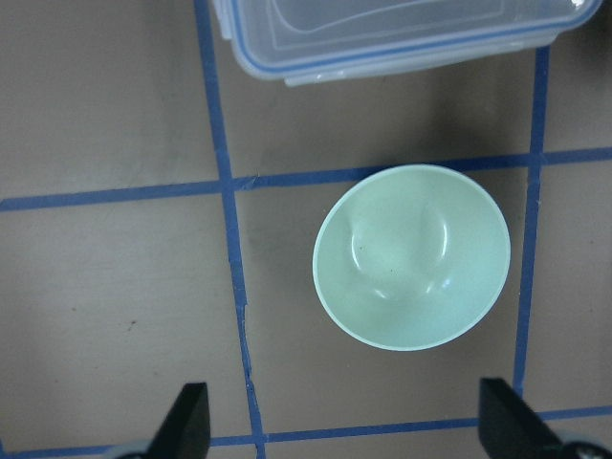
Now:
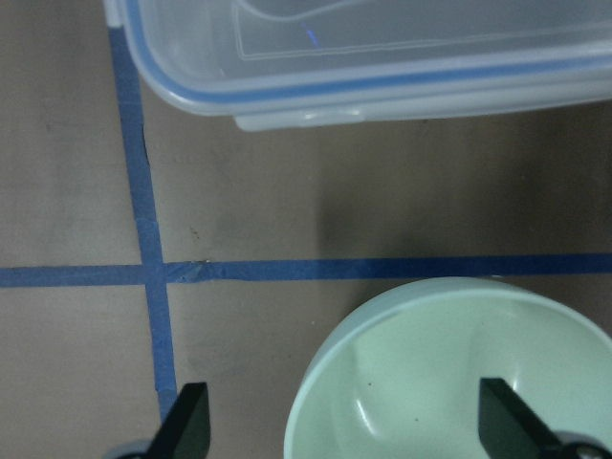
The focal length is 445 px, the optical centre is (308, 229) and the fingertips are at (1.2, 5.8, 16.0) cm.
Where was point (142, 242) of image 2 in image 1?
[219, 165]
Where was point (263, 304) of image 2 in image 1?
[293, 201]
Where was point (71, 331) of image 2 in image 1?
[176, 225]
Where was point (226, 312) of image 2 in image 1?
[271, 207]
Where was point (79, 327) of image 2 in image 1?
[181, 222]
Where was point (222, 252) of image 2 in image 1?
[267, 169]
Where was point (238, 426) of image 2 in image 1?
[281, 283]
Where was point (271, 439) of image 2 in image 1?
[302, 290]
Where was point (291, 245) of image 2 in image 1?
[308, 162]
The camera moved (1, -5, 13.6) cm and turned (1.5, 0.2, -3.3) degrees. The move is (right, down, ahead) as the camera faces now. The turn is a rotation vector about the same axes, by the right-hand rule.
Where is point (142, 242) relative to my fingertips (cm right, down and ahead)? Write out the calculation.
Same point in image 1: (219, 165)
Lens distortion: small
With the camera's turn undone = (219, 165) rotated by (-1.5, -0.2, 3.3) degrees = (221, 172)
Shift in x = 221 − 142 = 79 px
Pixels from centre = 221 − 308 = -87 px
Depth = (focal length × move right − pixels from centre × move ahead) / shift = (445 × 1 − (-87) × 13.6) / 79 = (445 − (-1183.2)) / 79 = 1628.2 / 79 = 20.6 cm
Right of the camera = (x − centre x) × depth / focal length = (142 − 308) × 20.6 / 445 = -7.7 cm
Down from the camera = (y − centre y) × depth / focal length = (242 − 229) × 20.6 / 445 = 0.6 cm
Offset = (right, down, depth) − fingertips = (-7.7, 0.6, 20.6) − (1.2, 5.8, 16.0) = (-8.9, -5.2, 4.6) cm
Would closing now pinch that exact spot? no
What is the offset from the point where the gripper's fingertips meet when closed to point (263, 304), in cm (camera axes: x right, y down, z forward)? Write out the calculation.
Same point in image 1: (293, 201)
Lens distortion: small
With the camera's turn undone = (293, 201) rotated by (-1.5, -0.2, 3.3) degrees = (293, 212)
Shift in y = 212 − 304 = -92 px
Pixels from centre = 212 − 229 = -17 px
Depth = (focal length × move down − pixels from centre × move ahead) / shift = (445 × (-5) − (-17) × 13.6) / (-92) = (-2225 − (-231.2)) / (-92) = -1993.8 / (-92) = 21.7 cm
Right of the camera = (x − centre x) × depth / focal length = (263 − 308) × 21.7 / 445 = -2.2 cm
Down from the camera = (y − centre y) × depth / focal length = (304 − 229) × 21.7 / 445 = 3.7 cm
Offset = (right, down, depth) − fingertips = (-2.2, 3.7, 21.7) − (1.2, 5.8, 16.0) = (-3.4, -2.1, 5.7) cm
Would closing now pinch that exact spot? no
